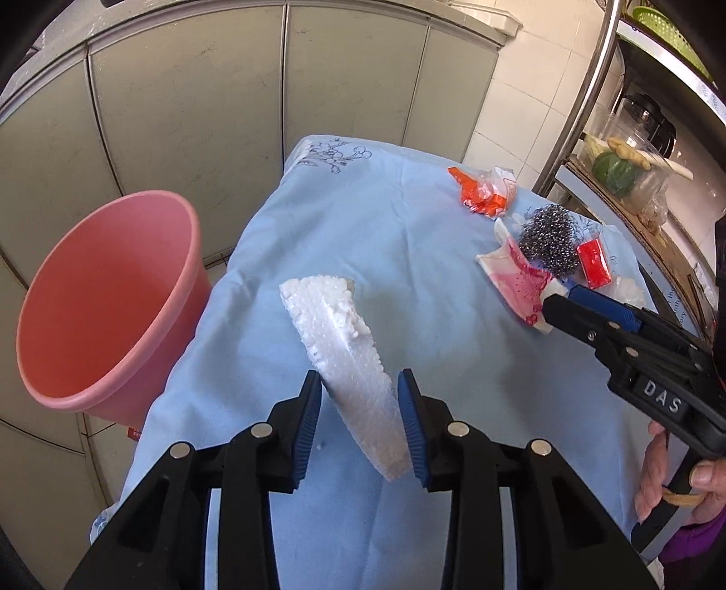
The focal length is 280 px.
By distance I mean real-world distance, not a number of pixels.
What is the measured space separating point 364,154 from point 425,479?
29.2cm

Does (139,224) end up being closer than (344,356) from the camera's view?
No

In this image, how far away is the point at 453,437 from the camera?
0.073m

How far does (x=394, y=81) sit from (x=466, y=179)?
0.586 metres

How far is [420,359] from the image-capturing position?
6.39 inches

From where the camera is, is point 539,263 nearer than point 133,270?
Yes

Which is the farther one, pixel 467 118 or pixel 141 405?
pixel 467 118

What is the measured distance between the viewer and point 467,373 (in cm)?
16.1

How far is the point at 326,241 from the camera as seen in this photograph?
204 millimetres

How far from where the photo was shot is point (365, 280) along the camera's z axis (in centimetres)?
18.9

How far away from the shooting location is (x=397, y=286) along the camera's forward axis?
190 millimetres

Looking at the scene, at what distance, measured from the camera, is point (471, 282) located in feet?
0.665

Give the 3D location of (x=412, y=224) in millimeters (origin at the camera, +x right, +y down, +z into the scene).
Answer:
(44, -72, 229)

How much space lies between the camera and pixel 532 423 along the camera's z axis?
5.78 inches

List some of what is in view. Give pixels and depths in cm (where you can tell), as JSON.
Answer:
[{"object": "foam chunk", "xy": [345, 336], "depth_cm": 12.4}, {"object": "empty pink bucket", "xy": [109, 300]}]

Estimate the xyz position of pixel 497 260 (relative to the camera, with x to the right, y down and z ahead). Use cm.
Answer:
(10.9, -3.9, 20.5)

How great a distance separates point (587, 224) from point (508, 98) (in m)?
0.793

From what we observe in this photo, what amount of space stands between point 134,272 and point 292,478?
1.110 ft
